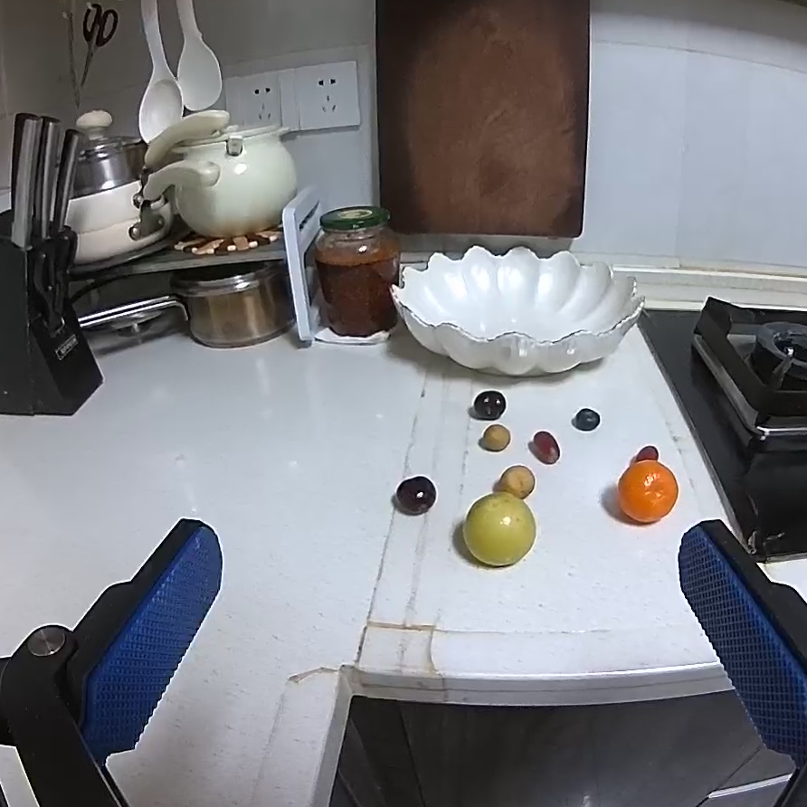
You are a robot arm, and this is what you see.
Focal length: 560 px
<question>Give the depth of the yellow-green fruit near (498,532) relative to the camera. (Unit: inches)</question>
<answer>About 13.3 inches from the camera.</answer>
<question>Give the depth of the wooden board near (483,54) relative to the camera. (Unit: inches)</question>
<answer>About 23.8 inches from the camera.</answer>
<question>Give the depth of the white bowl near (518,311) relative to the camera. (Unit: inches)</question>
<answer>About 27.6 inches from the camera.</answer>
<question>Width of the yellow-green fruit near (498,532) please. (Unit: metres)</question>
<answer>Approximately 0.046 metres.</answer>
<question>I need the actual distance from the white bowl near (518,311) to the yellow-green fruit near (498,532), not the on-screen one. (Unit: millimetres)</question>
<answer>I get 406 millimetres.</answer>
